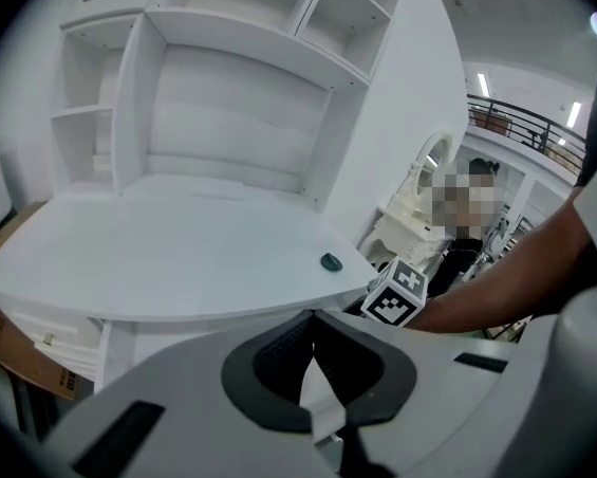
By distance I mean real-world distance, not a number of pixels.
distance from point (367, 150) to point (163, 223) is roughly 99.2 centimetres
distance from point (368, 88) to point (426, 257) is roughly 126.8 centimetres
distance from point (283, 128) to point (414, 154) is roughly 104.3 centimetres
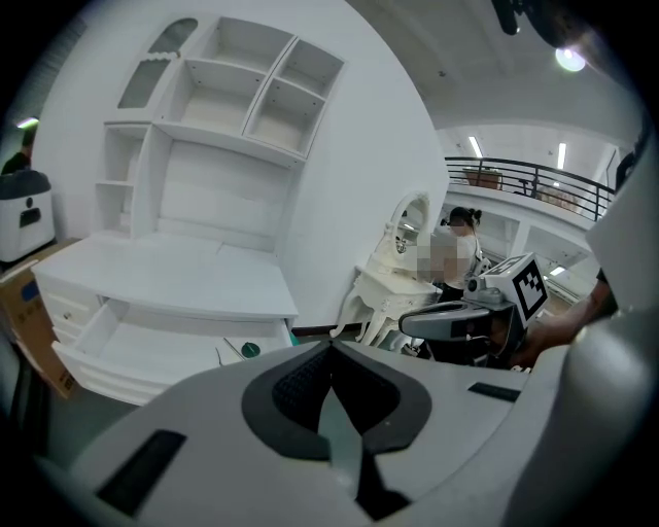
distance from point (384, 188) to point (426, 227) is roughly 75.4 centimetres
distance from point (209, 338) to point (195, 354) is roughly 7.3 centimetres
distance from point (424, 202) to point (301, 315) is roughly 158.9 centimetres
